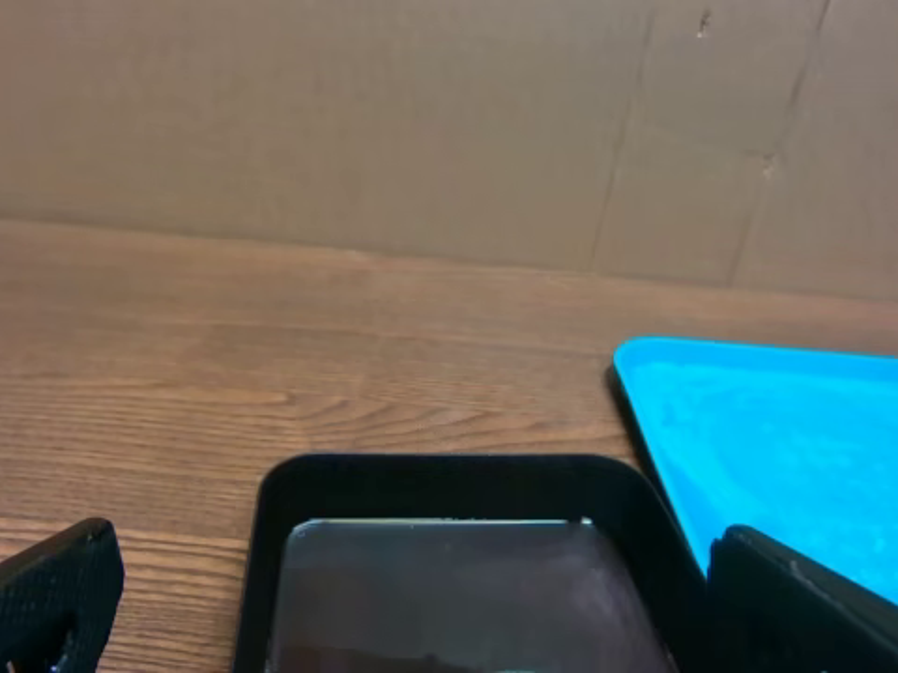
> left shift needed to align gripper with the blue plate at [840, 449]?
no
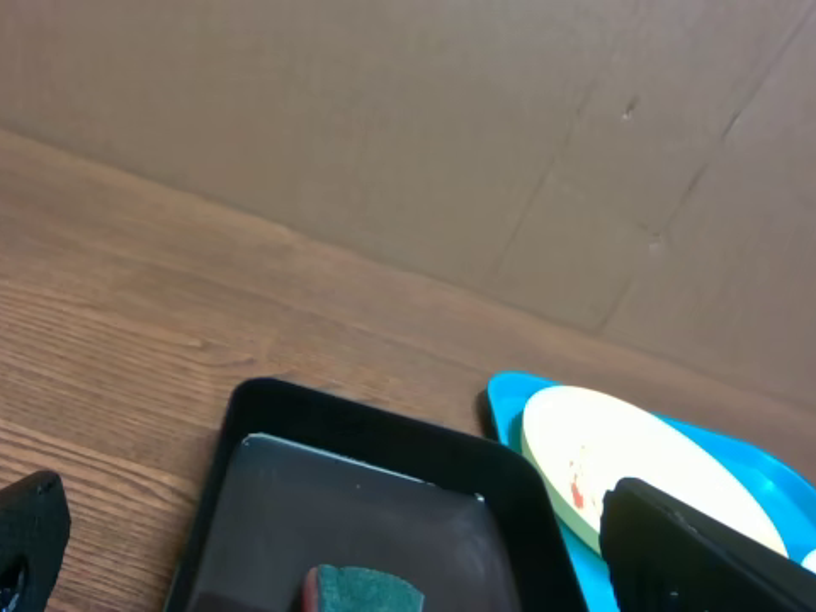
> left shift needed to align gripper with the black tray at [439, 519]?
no
